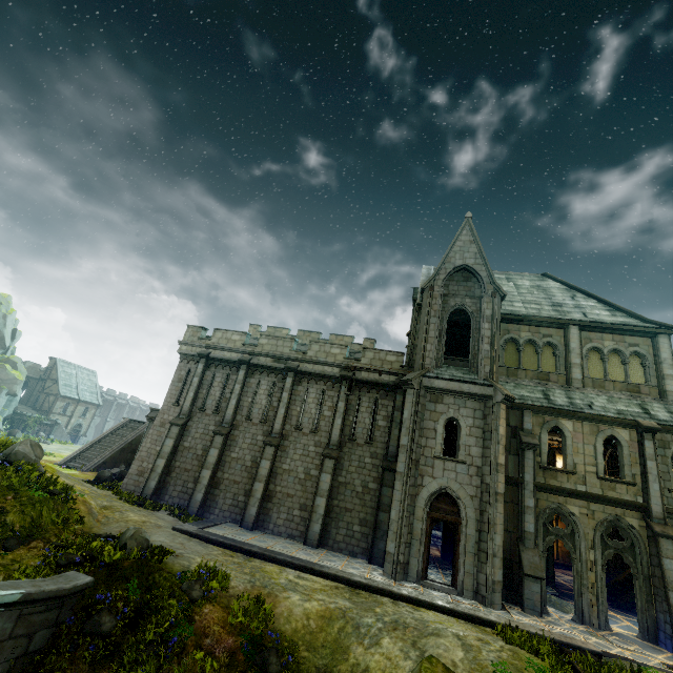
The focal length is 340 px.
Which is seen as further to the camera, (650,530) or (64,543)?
(650,530)

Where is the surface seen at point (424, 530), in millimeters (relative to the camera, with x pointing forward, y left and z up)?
(14664, -3826, -8455)

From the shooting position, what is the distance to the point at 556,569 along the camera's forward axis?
24.7m

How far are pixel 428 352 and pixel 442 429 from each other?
3.91 meters

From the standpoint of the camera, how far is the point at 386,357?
65.9ft

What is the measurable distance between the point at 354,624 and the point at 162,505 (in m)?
13.2

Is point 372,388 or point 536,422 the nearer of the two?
point 536,422

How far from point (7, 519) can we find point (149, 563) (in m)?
4.30

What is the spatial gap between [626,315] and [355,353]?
20.6 metres

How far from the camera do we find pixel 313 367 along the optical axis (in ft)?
67.7

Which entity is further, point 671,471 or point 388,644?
point 671,471

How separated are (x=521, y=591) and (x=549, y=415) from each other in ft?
25.0

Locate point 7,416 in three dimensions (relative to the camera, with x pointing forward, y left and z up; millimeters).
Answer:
(49094, 47943, -11736)

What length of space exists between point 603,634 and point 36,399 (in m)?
75.5

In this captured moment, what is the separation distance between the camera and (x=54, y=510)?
11.0m

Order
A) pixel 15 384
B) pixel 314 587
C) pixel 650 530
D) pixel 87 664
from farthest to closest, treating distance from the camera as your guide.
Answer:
1. pixel 15 384
2. pixel 650 530
3. pixel 314 587
4. pixel 87 664

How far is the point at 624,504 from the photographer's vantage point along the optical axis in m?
14.4

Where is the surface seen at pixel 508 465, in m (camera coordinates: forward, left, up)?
(15.87, -8.11, -6.07)

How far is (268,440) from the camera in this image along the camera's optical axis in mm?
18984

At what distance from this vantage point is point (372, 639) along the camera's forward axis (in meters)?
9.29

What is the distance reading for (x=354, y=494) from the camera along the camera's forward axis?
690 inches

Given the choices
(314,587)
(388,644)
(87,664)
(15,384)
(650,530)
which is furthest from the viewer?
(15,384)

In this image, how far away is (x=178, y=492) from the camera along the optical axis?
19000 mm
